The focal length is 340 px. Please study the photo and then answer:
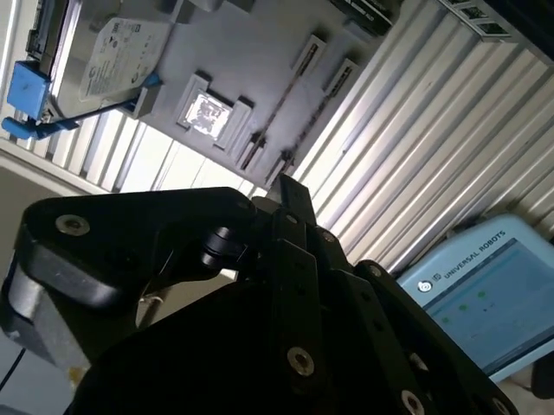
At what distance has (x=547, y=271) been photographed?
384mm

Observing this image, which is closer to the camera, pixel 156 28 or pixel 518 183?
pixel 156 28

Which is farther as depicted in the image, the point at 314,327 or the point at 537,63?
the point at 537,63

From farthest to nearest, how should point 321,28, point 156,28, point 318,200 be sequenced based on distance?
point 318,200, point 321,28, point 156,28

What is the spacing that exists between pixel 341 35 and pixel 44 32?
0.757ft

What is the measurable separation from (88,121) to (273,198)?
12.04 inches

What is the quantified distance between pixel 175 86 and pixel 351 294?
0.308 m

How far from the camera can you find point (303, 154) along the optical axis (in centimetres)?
36.2

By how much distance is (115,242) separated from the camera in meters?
0.074

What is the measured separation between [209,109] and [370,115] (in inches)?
6.40

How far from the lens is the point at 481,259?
1.257 feet

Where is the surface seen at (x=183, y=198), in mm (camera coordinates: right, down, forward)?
(-27, -2, 101)

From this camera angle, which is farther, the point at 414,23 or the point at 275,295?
the point at 414,23

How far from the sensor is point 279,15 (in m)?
0.303

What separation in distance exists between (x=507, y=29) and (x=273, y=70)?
0.189m

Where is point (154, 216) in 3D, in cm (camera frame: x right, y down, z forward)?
(-3.1, 0.2, 8.8)

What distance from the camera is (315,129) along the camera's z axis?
34.9 cm

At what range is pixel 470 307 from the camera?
41.8cm

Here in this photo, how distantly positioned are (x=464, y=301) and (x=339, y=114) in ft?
0.900

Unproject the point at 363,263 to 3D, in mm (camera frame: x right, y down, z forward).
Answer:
(29, 19, 115)

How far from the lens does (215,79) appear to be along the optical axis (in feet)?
1.087

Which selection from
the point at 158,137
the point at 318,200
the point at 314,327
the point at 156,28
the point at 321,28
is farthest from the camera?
the point at 318,200

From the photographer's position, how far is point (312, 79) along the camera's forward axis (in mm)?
326
